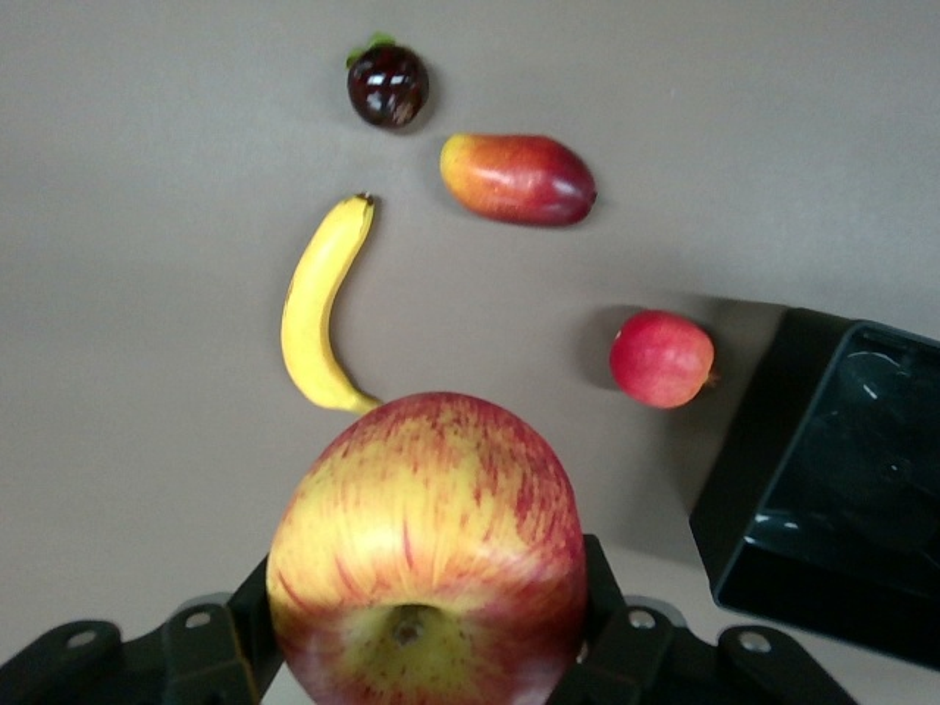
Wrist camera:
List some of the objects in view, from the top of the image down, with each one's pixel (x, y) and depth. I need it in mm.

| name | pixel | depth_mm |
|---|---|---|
| yellow banana | [310, 362] | 481 |
| black plastic box | [817, 510] | 529 |

